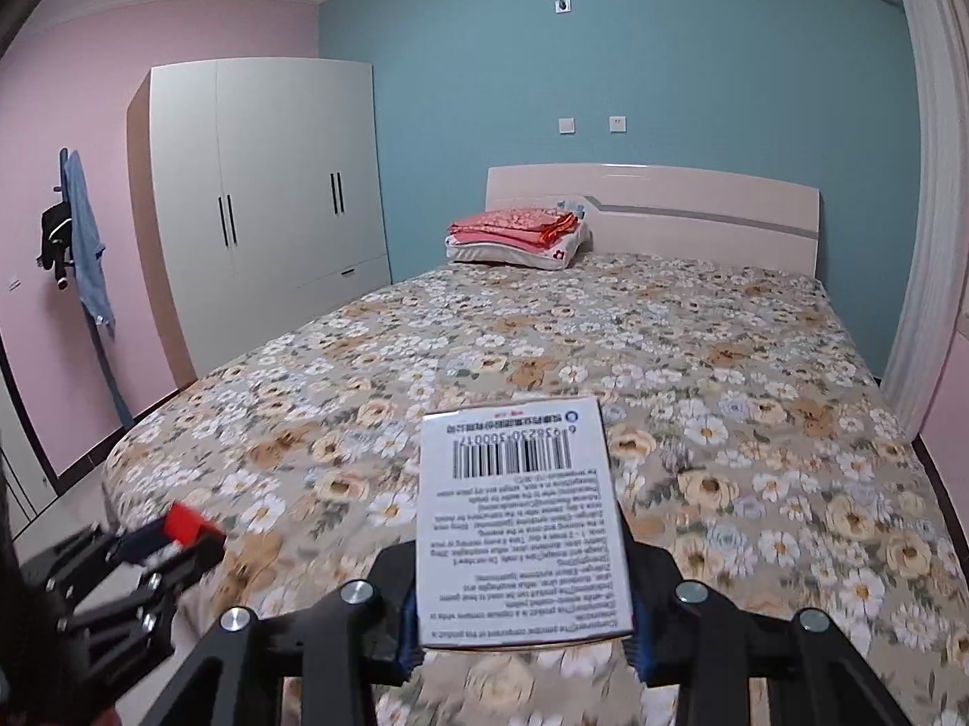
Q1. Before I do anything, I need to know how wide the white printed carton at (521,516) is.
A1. I'd say 4.4 cm.

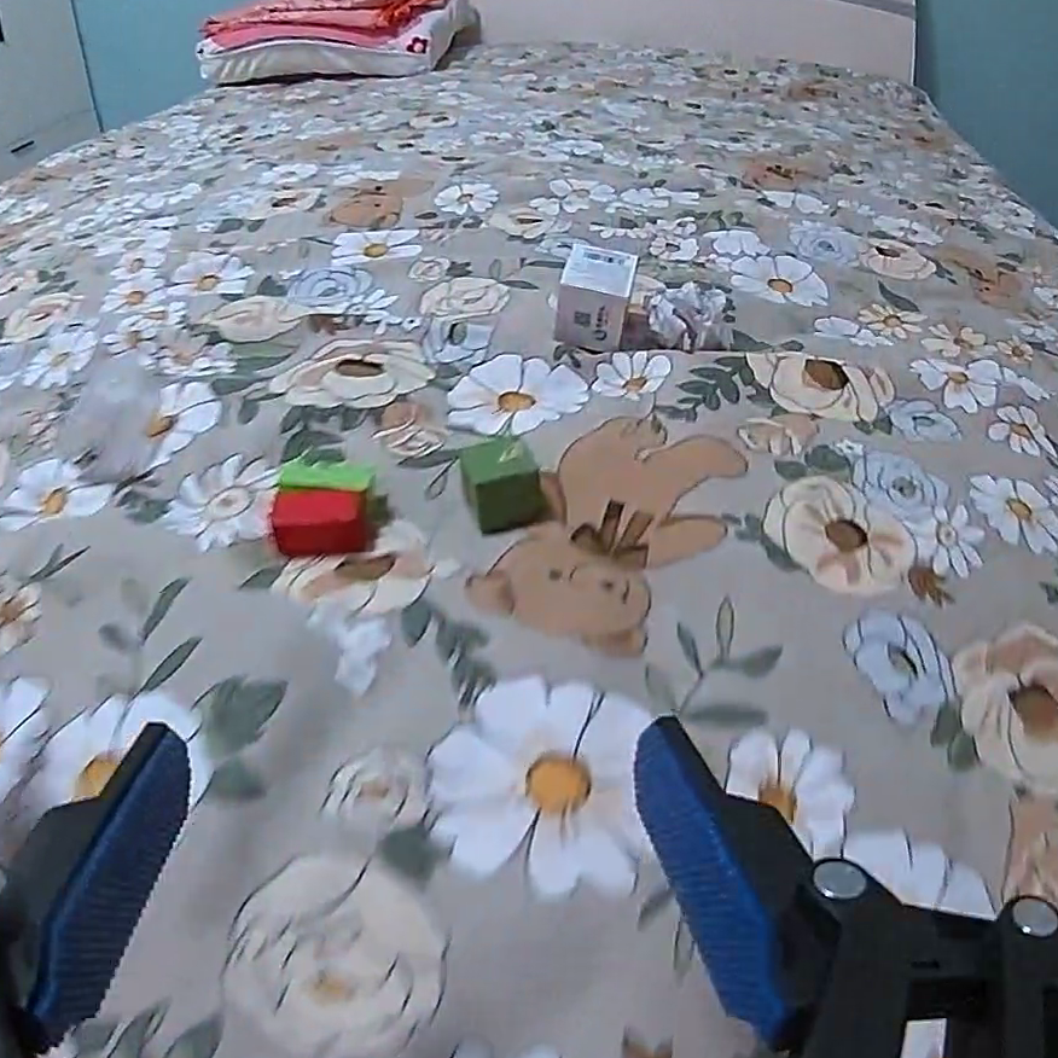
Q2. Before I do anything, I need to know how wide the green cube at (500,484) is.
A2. I'd say 3.4 cm.

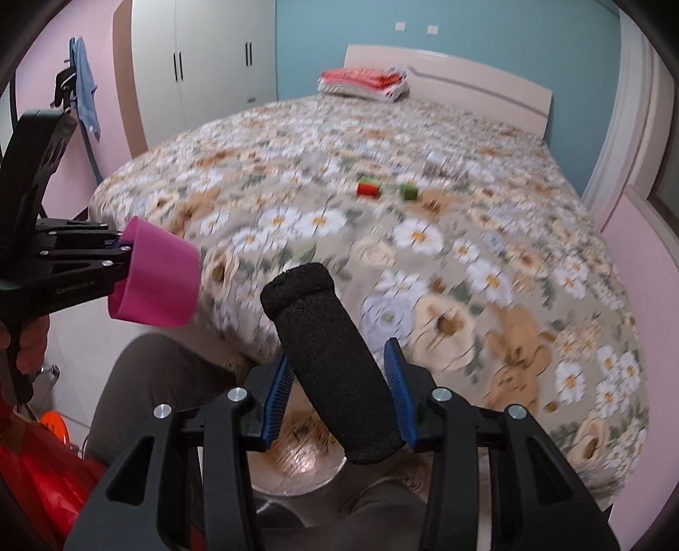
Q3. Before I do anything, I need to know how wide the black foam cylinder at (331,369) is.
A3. I'd say 3.0 cm.

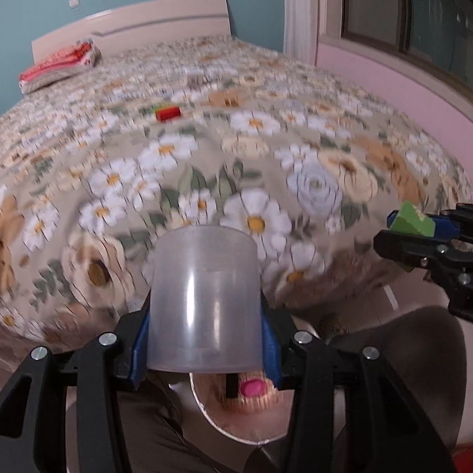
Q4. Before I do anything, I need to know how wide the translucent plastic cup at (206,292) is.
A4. I'd say 4.6 cm.

